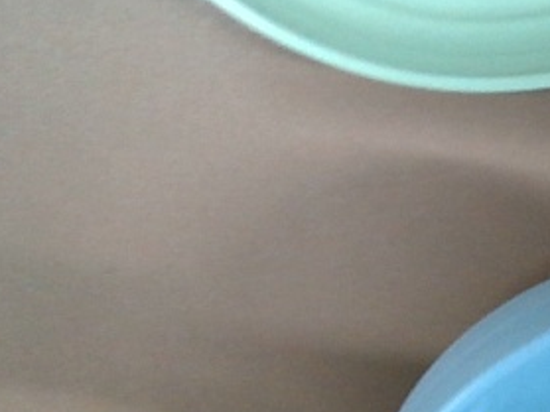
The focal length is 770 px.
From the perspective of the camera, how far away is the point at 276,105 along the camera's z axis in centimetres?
20.7

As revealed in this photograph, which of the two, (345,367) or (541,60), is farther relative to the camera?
(345,367)

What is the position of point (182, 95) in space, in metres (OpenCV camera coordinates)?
(-0.023, -0.028, 0.212)

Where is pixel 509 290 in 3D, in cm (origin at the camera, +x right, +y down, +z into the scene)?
(6.5, 2.3, 20.6)

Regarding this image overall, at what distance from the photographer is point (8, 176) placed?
0.753 ft

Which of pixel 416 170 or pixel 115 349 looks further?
pixel 115 349

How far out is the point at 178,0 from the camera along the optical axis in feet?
0.677

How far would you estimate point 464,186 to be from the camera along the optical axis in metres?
0.201

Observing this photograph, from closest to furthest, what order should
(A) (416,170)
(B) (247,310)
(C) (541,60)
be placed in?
(C) (541,60)
(A) (416,170)
(B) (247,310)

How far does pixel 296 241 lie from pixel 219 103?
0.042 meters

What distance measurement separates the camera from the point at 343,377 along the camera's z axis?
22.3 centimetres

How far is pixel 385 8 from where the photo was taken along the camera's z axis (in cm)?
18.4

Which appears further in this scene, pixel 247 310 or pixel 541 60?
pixel 247 310

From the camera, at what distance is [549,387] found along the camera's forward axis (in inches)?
6.89

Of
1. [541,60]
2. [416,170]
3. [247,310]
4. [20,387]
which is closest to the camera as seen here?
[541,60]

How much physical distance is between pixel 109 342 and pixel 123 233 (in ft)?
0.116

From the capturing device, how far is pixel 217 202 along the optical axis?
21.8cm

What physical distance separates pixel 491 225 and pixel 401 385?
55 mm

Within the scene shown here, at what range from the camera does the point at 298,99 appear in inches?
8.10

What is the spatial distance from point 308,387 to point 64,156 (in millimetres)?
94

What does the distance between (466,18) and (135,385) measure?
0.144 metres

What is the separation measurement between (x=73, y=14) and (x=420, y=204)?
0.101 m

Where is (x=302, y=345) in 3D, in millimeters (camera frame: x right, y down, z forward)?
(8, 41, 223)
